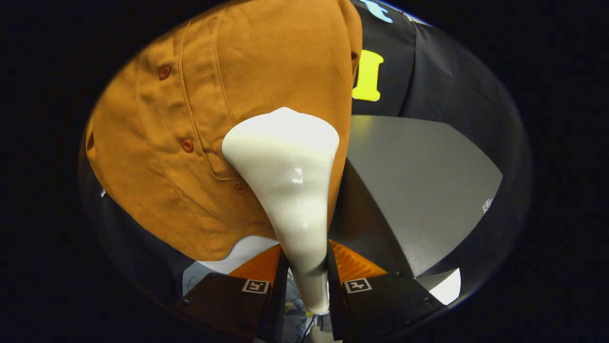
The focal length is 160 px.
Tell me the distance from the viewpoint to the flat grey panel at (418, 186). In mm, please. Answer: 161
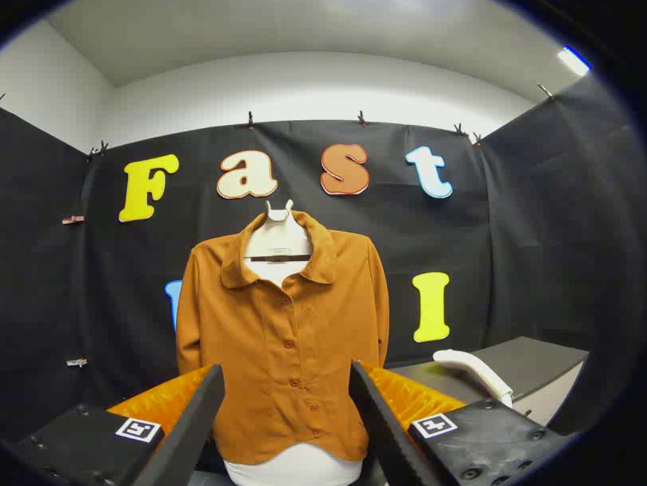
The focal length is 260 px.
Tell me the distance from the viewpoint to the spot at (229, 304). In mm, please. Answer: 473
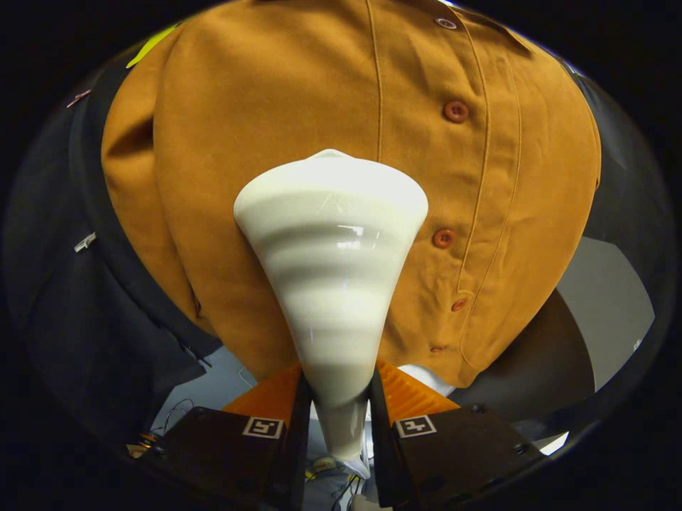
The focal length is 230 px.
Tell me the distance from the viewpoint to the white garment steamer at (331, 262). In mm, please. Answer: 102
